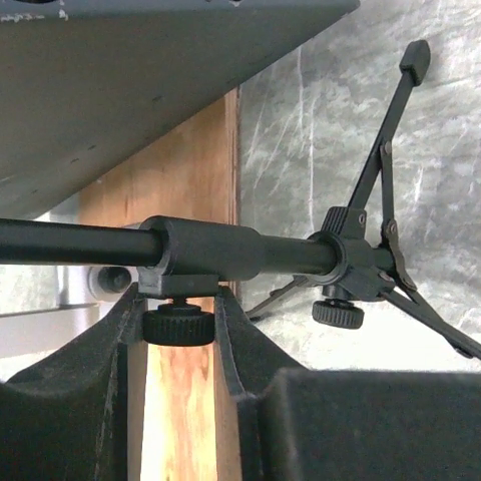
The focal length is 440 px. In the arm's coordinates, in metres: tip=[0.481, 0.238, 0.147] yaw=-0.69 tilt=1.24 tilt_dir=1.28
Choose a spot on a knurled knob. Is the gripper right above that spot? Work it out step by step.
Knurled knob: at (178, 325)
Going straight down, the gripper lands at: (374, 303)
Offset right in the image ≈ 0.021 m (as if seen from straight overhead; perspective puts the point's pixel left of the landing spot)
Offset up in the image ≈ -0.011 m
Image right, in the arm's axes = (cos(yaw), sin(yaw)) = (cos(-0.69), sin(-0.69)) = (0.771, -0.637)
Image up, in the arm's axes = (-sin(yaw), cos(yaw)) = (0.637, 0.771)
Move = offset right * image right + offset up * image up = 0.021 * (0.771, -0.637) + (-0.011) * (0.637, 0.771) = (0.009, -0.022) m
Target = tip + move = (0.481, 0.238) + (0.009, -0.022) = (0.490, 0.216) m
Distance to move = sqrt(0.009^2 + (-0.022)^2) = 0.024 m
Lined up (within 0.02 m)? 0.024 >= 0.02, so no
